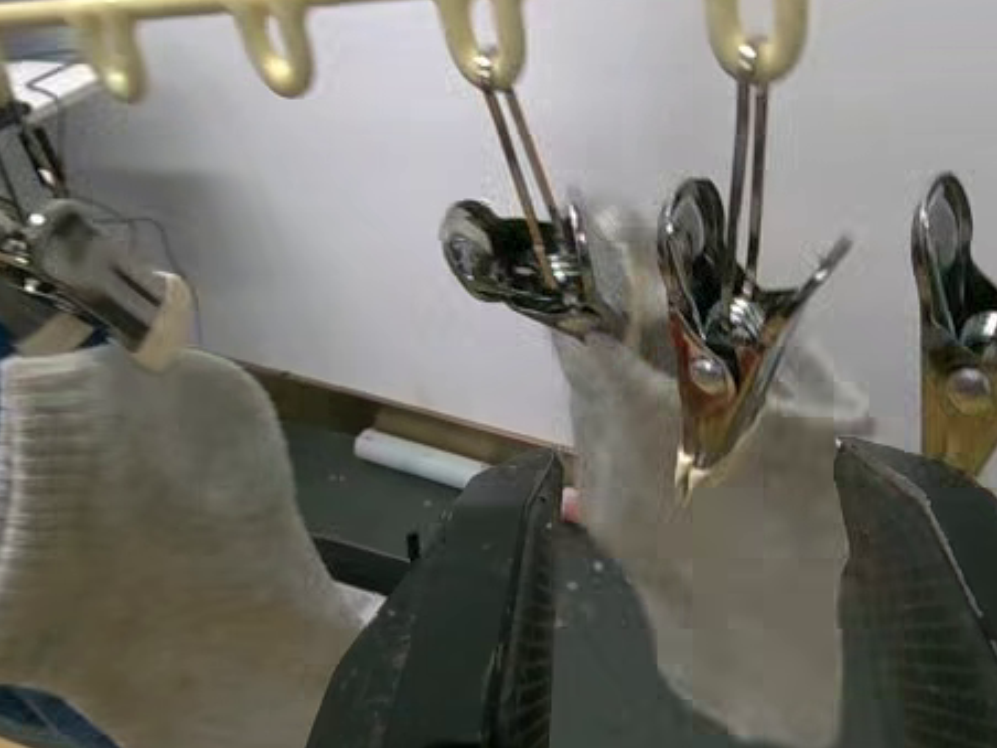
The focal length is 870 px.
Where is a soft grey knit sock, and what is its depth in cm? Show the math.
Location: (144, 579)
Edges: (88, 717), (238, 368)
Size in the image = √((238 − 88)² + (717 − 368)²) = 380 px
Physical size ≈ 9.3 cm
Distance = focal length × physical size ÷ size in the image = 870 × 9.3 ÷ 380 = 21.3 cm
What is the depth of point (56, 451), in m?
0.18
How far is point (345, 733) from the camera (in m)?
0.06
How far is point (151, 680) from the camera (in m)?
0.23
